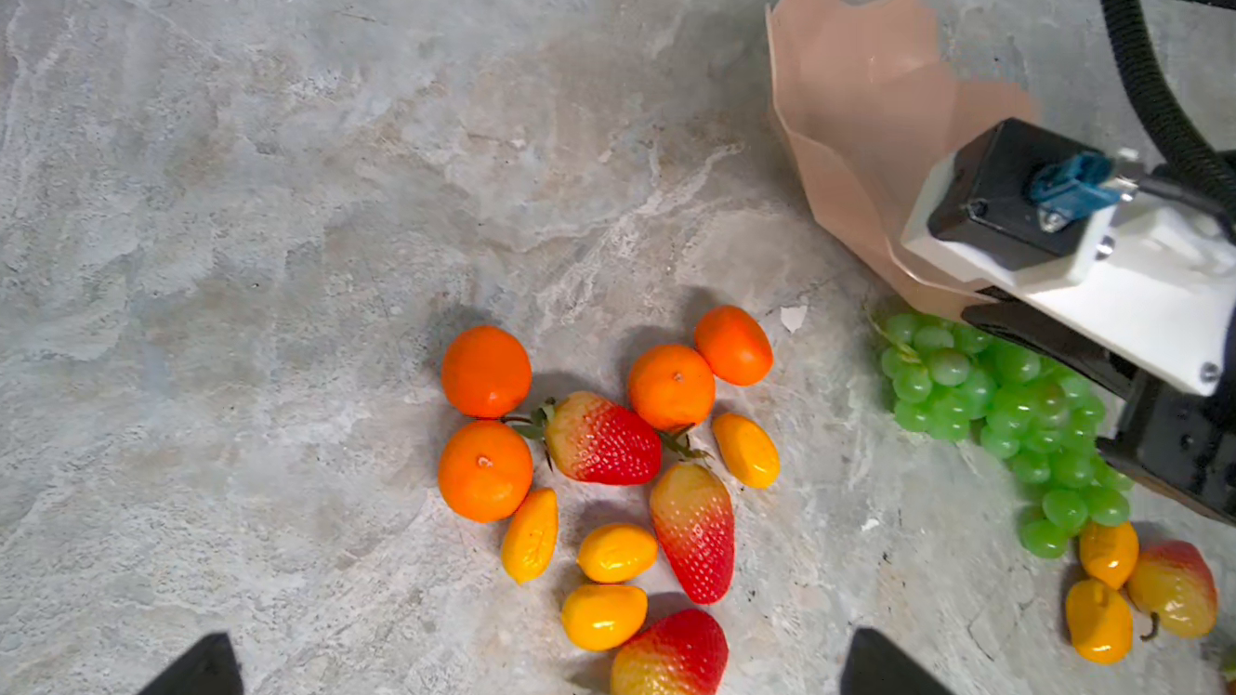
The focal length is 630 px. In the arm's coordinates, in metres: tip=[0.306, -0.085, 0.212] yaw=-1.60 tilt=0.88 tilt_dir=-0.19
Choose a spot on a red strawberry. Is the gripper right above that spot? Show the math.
Red strawberry: pixel (688, 498)
Where the gripper would land: (448, 609)
Offset right in the picture: about 0.108 m
Offset up in the picture: about 0.043 m
Picture right, in the arm's axes = (cos(yaw), sin(yaw)) = (cos(-1.60), sin(-1.60)) = (-0.029, -1.000)
Picture up, in the arm's axes = (-sin(yaw), cos(yaw)) = (1.000, -0.029)
Move = offset right * picture right + offset up * picture up = 0.108 * (-0.029, -1.000) + 0.043 * (1.000, -0.029) = (0.040, -0.109) m
Target = tip + move = (0.306, -0.085) + (0.040, -0.109) = (0.346, -0.194) m
Length of the move = sqrt(0.040^2 + (-0.109)^2) = 0.116 m
Lined up (within 0.02 m)? 0.116 >= 0.02, so no
